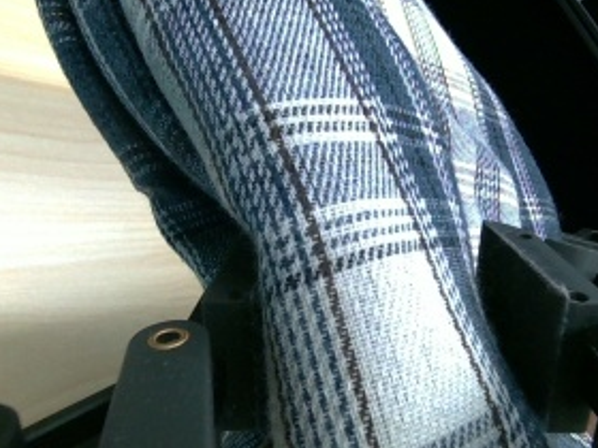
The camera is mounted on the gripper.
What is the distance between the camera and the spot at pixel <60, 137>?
279 millimeters
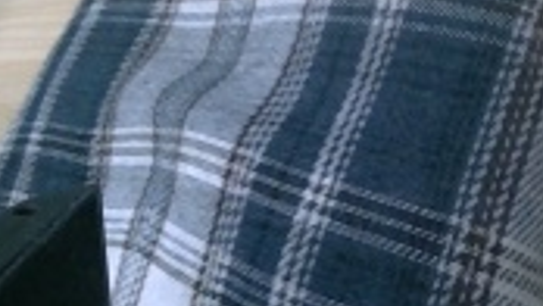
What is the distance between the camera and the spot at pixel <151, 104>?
148 millimeters
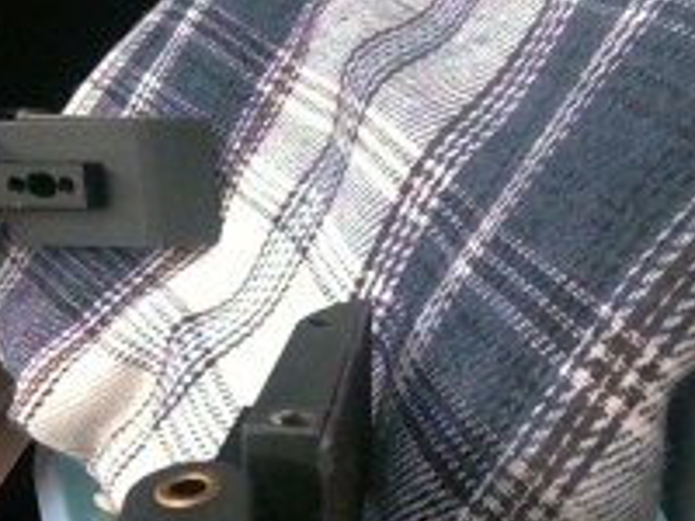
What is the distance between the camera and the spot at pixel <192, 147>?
149 millimeters
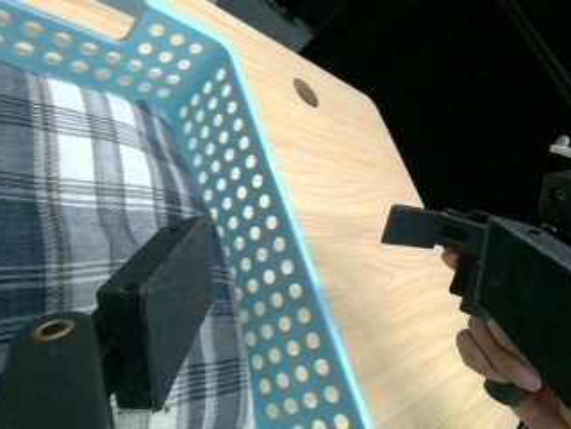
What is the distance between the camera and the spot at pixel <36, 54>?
242 millimeters
